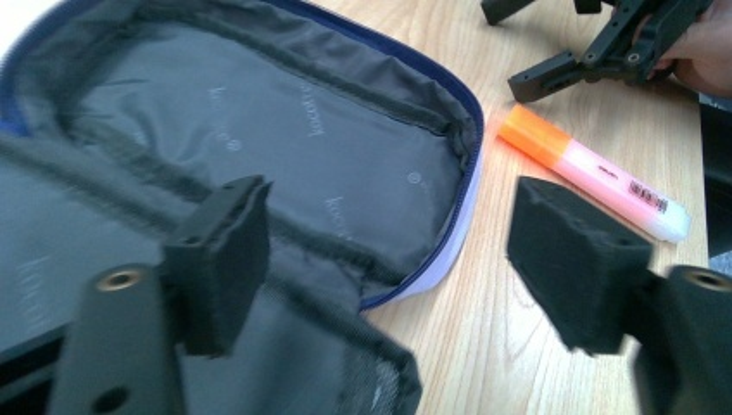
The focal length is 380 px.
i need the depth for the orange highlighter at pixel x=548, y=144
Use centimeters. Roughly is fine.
The orange highlighter at pixel x=548, y=144 sits about 22 centimeters away.
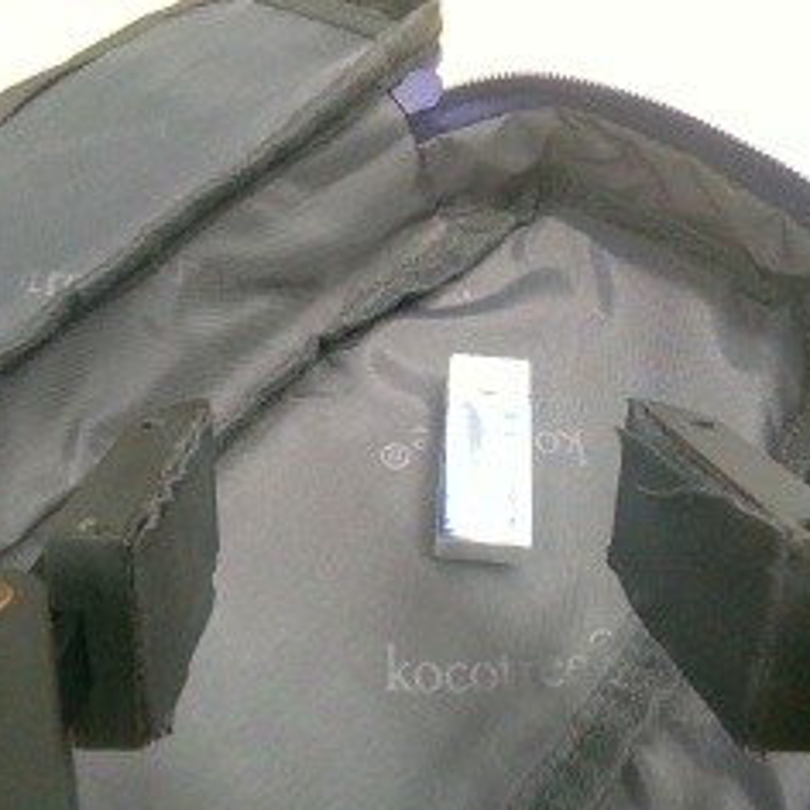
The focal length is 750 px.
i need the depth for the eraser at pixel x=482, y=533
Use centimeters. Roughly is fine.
The eraser at pixel x=482, y=533 sits about 14 centimeters away.
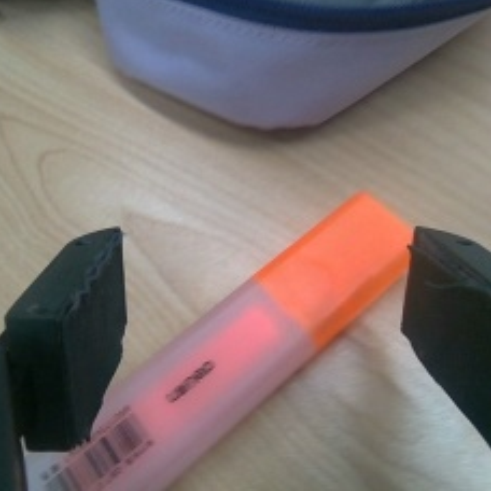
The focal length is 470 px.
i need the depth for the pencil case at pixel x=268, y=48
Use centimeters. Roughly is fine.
The pencil case at pixel x=268, y=48 sits about 13 centimeters away.
